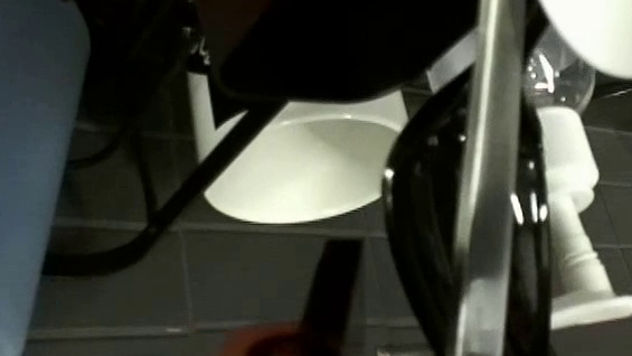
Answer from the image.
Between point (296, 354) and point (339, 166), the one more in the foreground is point (296, 354).
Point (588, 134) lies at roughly 55 cm from the camera.
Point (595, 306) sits 19 cm from the camera.
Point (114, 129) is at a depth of 34 cm.
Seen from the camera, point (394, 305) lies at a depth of 40 cm.
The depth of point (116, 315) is 33 cm.
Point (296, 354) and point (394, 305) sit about 29 cm from each other.
